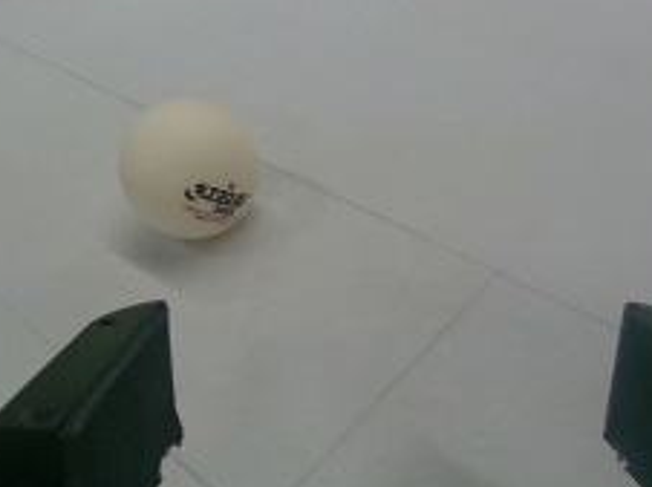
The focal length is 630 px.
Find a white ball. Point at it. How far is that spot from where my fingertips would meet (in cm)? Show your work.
Where the fingertips would meet: at (383, 347), depth ≈ 11.2 cm
White ball: at (188, 159), depth ≈ 16.7 cm
Ahead = object depth − fingertip depth = 16.7 − 11.2 = 5.5 cm
Right of the fingertips ≈ -4.7 cm
Down from the fingertips ≈ -4.7 cm
Total distance = √(ahead² + right² + down²) = √(5.5² + (-4.7)² + (-4.7)²) = 8.6 cm
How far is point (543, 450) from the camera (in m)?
0.135
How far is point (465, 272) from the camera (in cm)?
17.3
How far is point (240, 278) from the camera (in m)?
0.181
